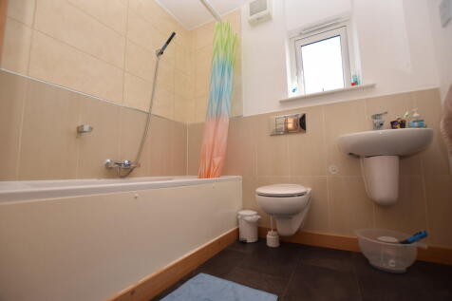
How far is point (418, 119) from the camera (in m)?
1.168
